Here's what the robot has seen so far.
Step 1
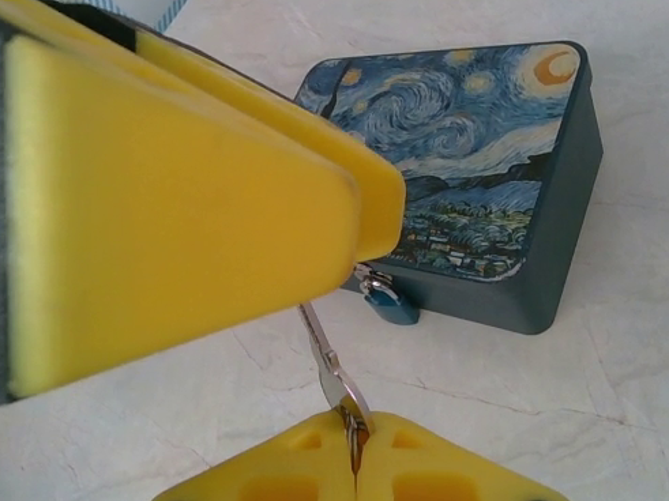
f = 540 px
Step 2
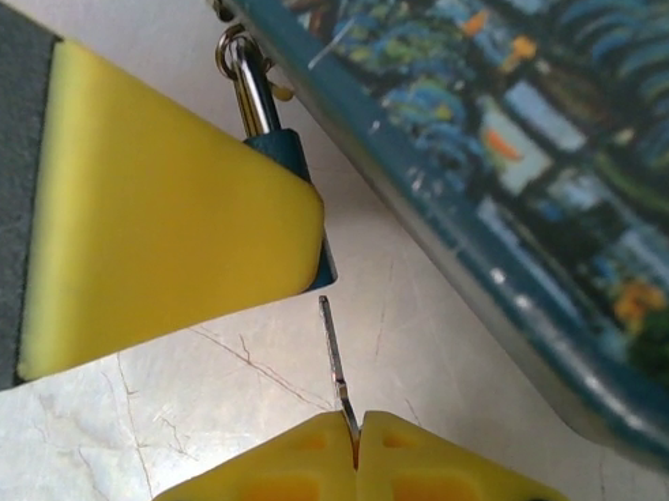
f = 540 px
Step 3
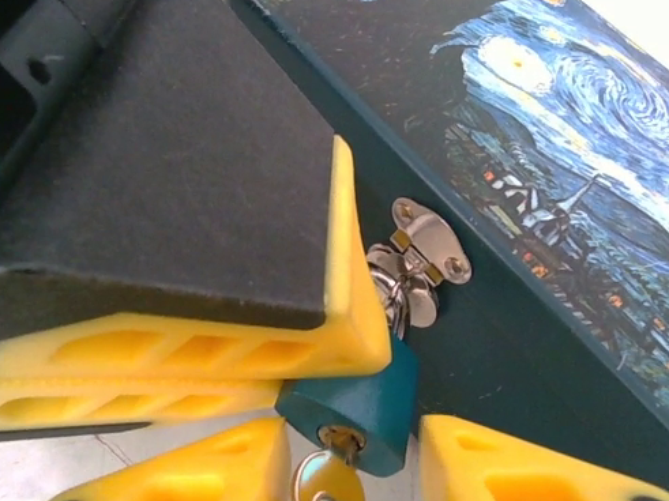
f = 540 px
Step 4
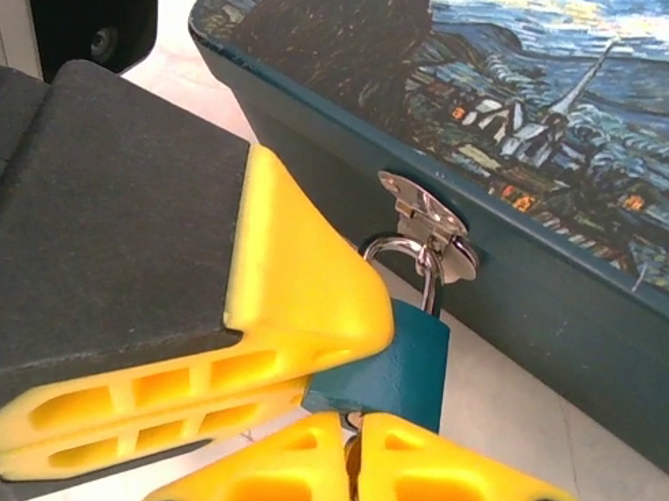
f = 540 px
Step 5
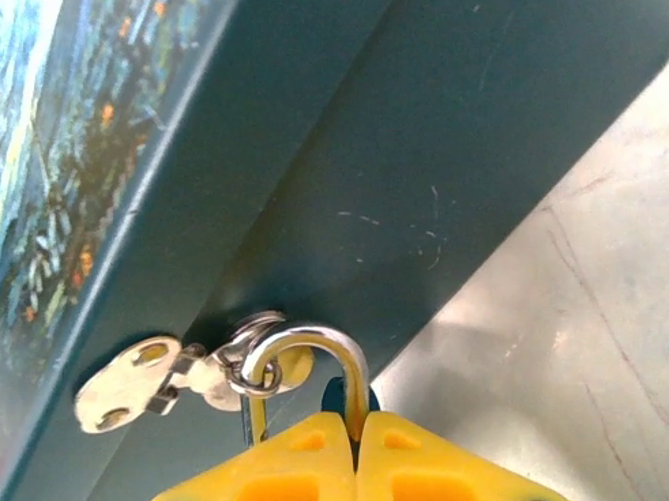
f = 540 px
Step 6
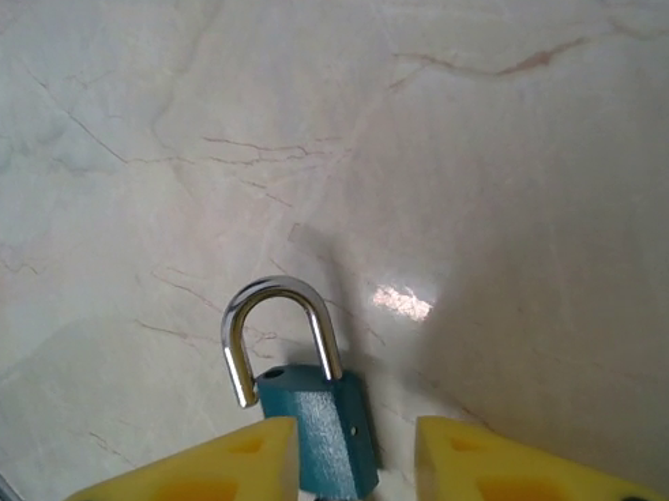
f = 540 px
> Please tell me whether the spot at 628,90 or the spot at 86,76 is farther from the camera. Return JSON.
{"result": "spot at 86,76"}
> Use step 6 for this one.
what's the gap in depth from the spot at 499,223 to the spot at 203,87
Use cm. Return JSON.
{"result_cm": 3.5}
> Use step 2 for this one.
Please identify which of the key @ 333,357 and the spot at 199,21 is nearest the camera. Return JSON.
{"result": "key @ 333,357"}
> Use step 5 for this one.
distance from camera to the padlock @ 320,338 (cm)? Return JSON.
{"result_cm": 8.5}
